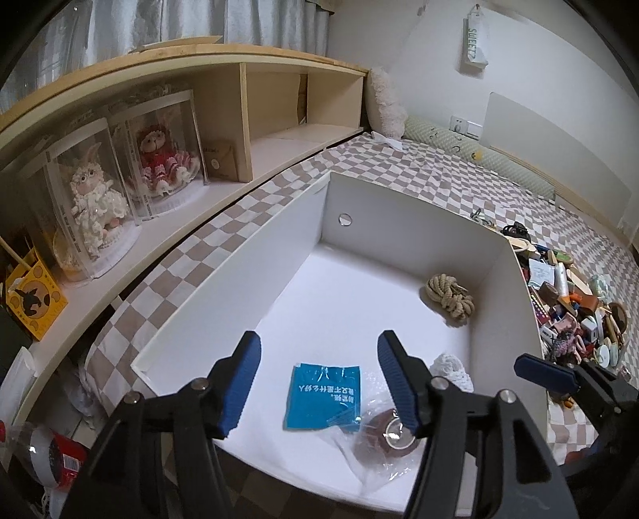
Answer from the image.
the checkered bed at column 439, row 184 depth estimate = 64.6 cm
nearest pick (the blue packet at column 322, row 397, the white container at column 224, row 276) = the white container
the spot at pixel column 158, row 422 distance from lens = 5.8 cm
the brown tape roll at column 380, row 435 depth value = 16.3 cm
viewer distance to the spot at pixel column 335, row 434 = 18.7 cm
